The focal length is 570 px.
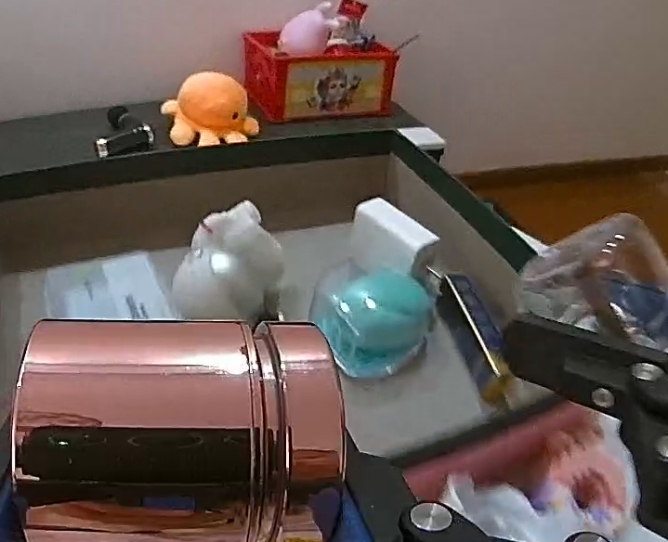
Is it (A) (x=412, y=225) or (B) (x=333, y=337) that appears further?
(A) (x=412, y=225)

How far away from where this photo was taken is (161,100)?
1.291 meters

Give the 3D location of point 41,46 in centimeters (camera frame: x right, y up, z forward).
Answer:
(-63.7, 51.9, 110.2)

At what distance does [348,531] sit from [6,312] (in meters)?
0.254

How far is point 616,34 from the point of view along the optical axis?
194.4cm

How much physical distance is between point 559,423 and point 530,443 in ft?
0.056

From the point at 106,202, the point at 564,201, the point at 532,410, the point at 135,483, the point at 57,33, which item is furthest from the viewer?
the point at 564,201

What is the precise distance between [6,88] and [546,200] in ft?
5.981

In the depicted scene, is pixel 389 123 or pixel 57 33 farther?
pixel 389 123

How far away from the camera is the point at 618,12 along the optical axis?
1.884 meters

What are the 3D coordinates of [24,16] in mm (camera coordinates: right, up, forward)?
(-652, 578, 1041)

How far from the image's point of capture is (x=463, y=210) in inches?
13.57

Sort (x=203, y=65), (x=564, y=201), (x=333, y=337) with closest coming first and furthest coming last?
(x=333, y=337) < (x=203, y=65) < (x=564, y=201)

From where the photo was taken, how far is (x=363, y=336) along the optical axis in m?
0.279

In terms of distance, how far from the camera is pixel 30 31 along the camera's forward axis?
1.068 meters

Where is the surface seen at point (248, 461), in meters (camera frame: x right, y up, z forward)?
(-0.012, -0.028, 0.081)

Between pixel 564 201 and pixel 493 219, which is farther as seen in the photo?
pixel 564 201

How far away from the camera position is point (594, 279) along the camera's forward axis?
0.145 metres

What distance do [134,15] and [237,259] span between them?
113.3 cm

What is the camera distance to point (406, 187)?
39.3 centimetres

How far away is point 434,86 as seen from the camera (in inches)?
66.60

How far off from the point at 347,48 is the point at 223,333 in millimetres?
1322

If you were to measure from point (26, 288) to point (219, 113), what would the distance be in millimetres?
862
